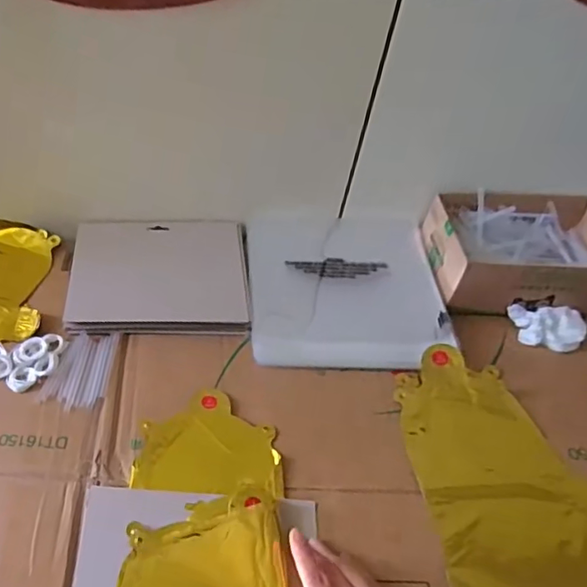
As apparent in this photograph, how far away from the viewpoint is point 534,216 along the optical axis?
733mm

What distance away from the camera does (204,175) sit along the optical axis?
723 millimetres

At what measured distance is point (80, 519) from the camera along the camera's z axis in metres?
0.412

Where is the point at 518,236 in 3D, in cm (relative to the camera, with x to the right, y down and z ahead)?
(24.6, -5.8, 71.8)

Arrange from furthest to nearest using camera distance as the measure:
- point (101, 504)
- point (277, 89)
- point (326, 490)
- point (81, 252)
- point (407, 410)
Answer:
point (277, 89)
point (81, 252)
point (407, 410)
point (326, 490)
point (101, 504)

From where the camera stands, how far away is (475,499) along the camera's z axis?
0.488 metres

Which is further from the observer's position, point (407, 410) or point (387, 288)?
point (387, 288)

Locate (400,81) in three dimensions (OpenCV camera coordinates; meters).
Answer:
(0.107, -0.227, 0.686)

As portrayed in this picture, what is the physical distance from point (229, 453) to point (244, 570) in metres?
0.108

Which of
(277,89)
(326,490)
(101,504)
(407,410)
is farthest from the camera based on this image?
(277,89)

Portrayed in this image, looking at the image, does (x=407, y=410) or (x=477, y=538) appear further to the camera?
(x=407, y=410)

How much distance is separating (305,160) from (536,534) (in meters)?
0.468

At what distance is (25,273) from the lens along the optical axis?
24.43 inches

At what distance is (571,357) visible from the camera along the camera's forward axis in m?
0.628

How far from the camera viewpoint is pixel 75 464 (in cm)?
44.5

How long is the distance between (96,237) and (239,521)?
0.374m

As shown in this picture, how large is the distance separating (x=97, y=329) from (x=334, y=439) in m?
0.265

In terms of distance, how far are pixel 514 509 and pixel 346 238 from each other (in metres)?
0.357

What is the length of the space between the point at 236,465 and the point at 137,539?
4.36 inches

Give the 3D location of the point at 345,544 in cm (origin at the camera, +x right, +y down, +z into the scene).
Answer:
(4.0, 20.5, 44.0)

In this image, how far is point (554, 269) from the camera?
63.8cm

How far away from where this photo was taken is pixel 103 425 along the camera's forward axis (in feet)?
1.565

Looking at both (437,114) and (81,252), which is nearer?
(81,252)
